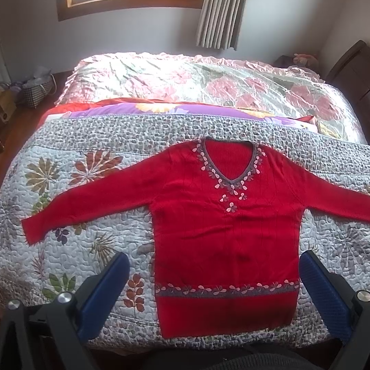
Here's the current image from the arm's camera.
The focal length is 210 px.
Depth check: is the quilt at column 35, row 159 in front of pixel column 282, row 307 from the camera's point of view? No.
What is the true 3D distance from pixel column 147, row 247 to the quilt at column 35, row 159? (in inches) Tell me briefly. Around 20.4 in, point to point.
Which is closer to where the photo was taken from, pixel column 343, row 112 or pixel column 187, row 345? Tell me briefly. Closer: pixel column 187, row 345
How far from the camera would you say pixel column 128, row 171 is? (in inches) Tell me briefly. 24.4 in, roughly.
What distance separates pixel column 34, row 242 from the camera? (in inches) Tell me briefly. Approximately 19.8 in.
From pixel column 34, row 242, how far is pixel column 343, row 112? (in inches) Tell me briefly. They're about 65.8 in apart.
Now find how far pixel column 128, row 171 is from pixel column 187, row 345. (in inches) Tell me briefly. Just about 20.4 in.
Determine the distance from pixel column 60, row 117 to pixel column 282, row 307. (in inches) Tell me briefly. I'd say 41.7 in.
